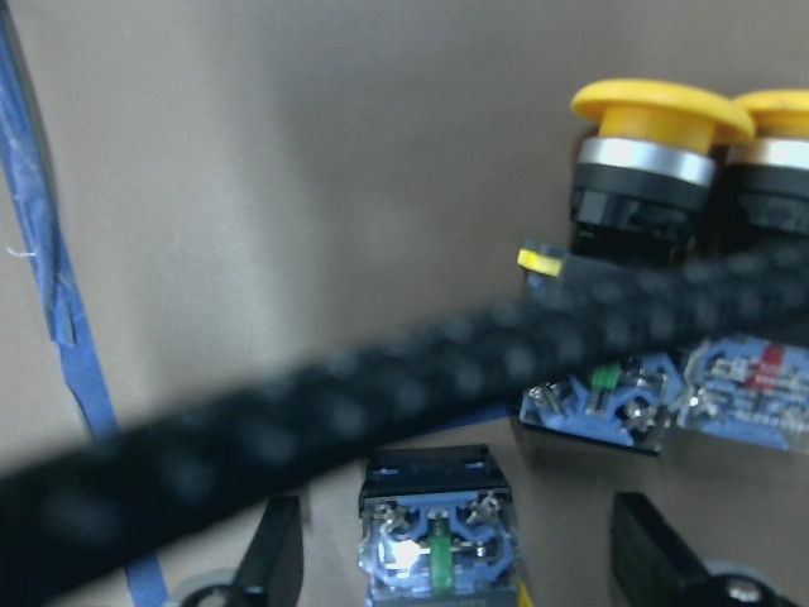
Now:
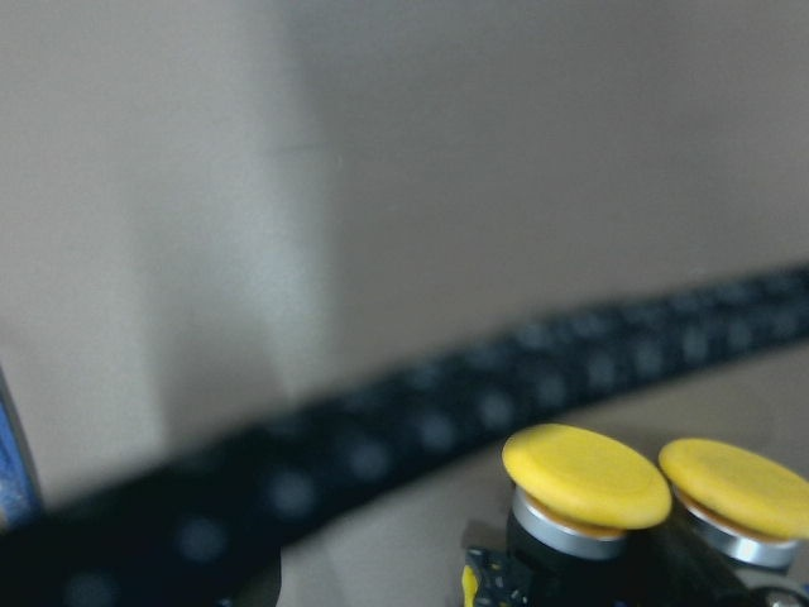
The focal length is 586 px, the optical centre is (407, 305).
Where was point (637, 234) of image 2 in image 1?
out of view
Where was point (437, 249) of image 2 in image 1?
out of view
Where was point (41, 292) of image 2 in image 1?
out of view
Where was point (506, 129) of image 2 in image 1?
out of view
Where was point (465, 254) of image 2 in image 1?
out of view
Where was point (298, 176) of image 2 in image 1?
out of view
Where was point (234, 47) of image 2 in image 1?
out of view
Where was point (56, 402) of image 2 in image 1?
[75, 89]
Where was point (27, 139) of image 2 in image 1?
out of view
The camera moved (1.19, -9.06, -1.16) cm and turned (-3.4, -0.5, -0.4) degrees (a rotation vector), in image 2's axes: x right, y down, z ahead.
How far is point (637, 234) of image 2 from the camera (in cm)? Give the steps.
Same point in image 1: out of view, so can't triangulate
Depth ≈ 15.3 cm
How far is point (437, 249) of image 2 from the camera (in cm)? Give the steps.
Same point in image 1: out of view, so can't triangulate
Depth ≈ 15.3 cm
